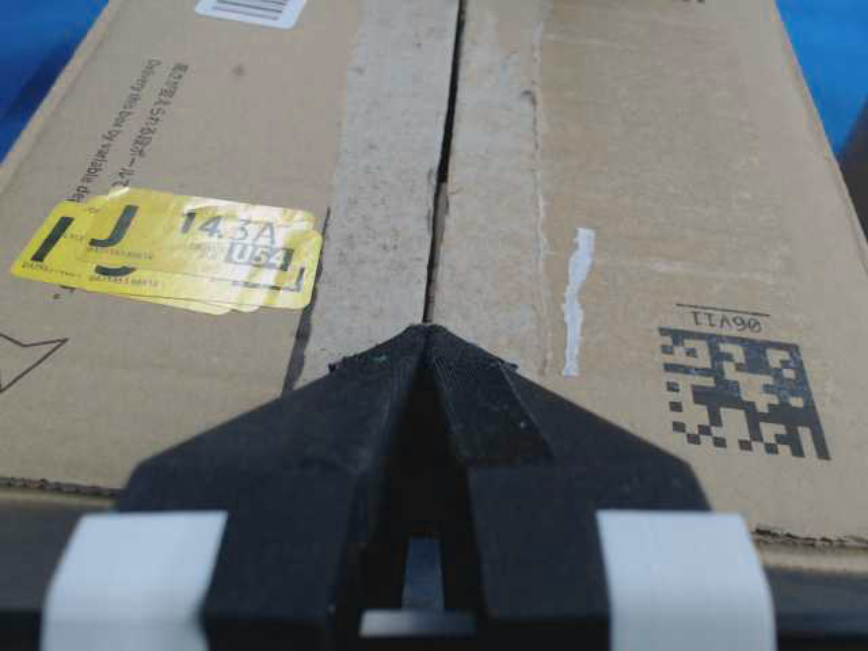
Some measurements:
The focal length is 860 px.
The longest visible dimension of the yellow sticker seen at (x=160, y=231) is 0.053 m.
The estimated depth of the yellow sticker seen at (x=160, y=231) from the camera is 0.200 m.
